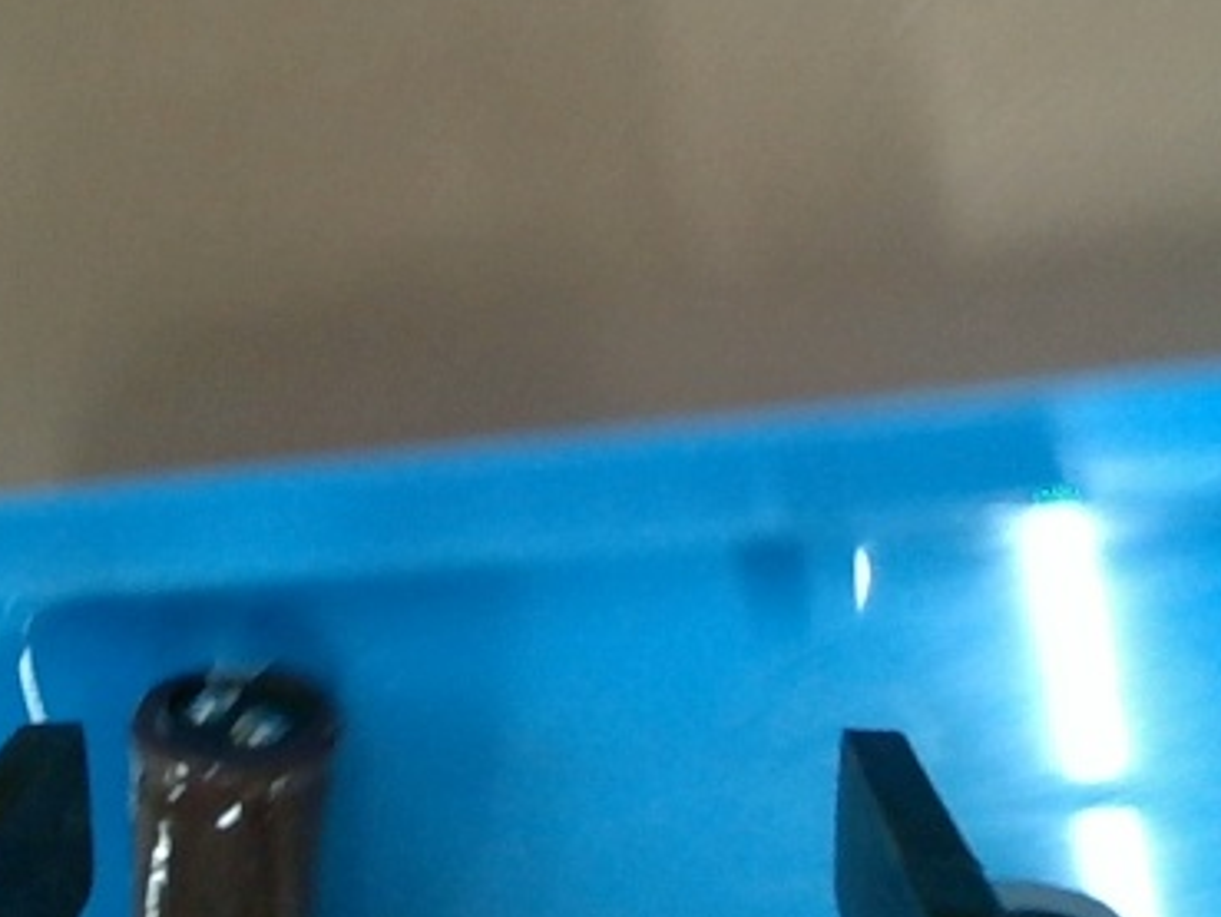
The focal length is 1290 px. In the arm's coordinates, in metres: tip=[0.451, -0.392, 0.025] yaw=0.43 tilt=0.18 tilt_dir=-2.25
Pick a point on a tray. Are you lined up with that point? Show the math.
Tray: at (636, 604)
Spot straight below the gripper: (505, 700)
Gap right in the image ≈ 0.020 m
Gap up in the image ≈ 0.017 m
Image right, in the arm's axes = (cos(yaw), sin(yaw)) = (cos(0.43), sin(0.43)) = (0.909, 0.417)
Image up, in the arm's axes = (-sin(yaw), cos(yaw)) = (-0.417, 0.909)
Move = gap right × image right + gap up × image up = 0.020 × (0.909, 0.417) + 0.017 × (-0.417, 0.909) = (0.011, 0.024) m
Target = tip + move = (0.451, -0.392) + (0.011, 0.024) = (0.462, -0.368) m
Length of the move = √(0.011² + 0.024²) = 0.026 m
Lined up (within 0.02 m)? 0.026 ≥ 0.02, so no
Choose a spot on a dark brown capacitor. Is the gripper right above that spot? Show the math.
Dark brown capacitor: at (229, 868)
Spot straight below the gripper: (505, 700)
Gap right in the image ≈ -0.037 m
Gap up in the image ≈ -0.018 m
Image right, in the arm's axes = (cos(yaw), sin(yaw)) = (cos(0.43), sin(0.43)) = (0.909, 0.417)
Image up, in the arm's axes = (-sin(yaw), cos(yaw)) = (-0.417, 0.909)
Move = gap right × image right + gap up × image up = -0.037 × (0.909, 0.417) + (-0.018) × (-0.417, 0.909) = (-0.026, -0.032) m
Target = tip + move = (0.451, -0.392) + (-0.026, -0.032) = (0.425, -0.424) m
Length of the move = √((-0.026)² + (-0.032)²) = 0.041 m
Lined up (within 0.02 m)? 0.041 ≥ 0.02, so no
